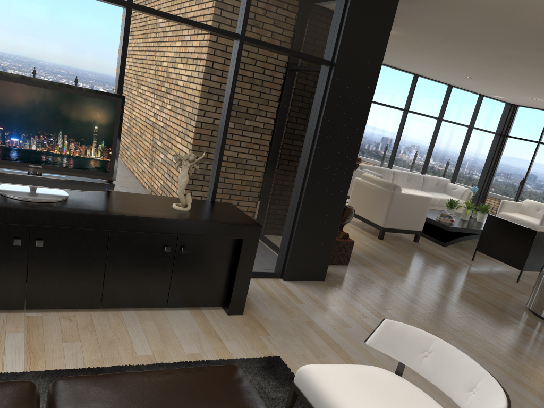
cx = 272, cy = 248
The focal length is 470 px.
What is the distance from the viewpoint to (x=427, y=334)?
2.40m

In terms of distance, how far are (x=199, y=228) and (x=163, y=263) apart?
36cm

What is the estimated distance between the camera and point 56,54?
3192mm

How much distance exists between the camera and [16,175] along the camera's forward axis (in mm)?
2913

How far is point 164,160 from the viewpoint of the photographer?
377 cm

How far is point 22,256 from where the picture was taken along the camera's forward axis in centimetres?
289

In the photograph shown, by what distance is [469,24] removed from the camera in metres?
4.64

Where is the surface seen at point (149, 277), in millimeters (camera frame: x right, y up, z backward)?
(-869, -202, -3312)

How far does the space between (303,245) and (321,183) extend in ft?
2.05

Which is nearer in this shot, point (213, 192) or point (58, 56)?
point (58, 56)

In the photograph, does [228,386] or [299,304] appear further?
[299,304]

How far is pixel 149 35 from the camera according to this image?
3.40 metres

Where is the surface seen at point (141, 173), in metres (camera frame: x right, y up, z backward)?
(-1.04, 0.60, -3.73)

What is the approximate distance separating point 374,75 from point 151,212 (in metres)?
2.42

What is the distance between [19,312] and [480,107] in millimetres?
10327

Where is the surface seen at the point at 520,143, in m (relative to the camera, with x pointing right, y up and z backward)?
(5.74, 2.44, -10.81)

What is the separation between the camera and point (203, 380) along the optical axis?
6.35ft

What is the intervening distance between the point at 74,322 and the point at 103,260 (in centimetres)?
44

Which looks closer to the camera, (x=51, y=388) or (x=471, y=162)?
(x=51, y=388)

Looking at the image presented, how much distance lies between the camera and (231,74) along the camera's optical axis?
3.74 metres

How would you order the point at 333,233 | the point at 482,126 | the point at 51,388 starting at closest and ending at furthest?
the point at 51,388
the point at 333,233
the point at 482,126

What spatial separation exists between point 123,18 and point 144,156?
97 centimetres

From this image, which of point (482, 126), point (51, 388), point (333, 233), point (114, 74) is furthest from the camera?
point (482, 126)
